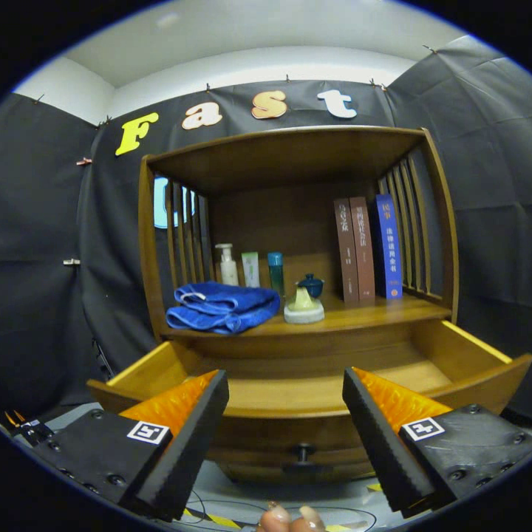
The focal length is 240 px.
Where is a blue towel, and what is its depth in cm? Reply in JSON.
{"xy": [222, 309], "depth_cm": 40.9}
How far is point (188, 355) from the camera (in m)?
0.435
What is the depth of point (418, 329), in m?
0.428
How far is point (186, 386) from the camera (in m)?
0.114
